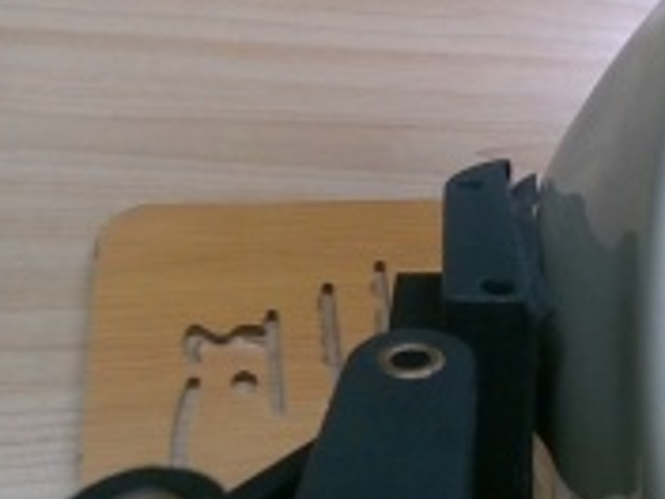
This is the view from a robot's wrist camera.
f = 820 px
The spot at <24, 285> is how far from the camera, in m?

0.219m

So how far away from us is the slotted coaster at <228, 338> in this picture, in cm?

21.4cm

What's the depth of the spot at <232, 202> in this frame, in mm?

236mm

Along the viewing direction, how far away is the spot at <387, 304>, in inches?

8.8in

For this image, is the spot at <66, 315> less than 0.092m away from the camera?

No

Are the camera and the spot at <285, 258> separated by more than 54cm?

No

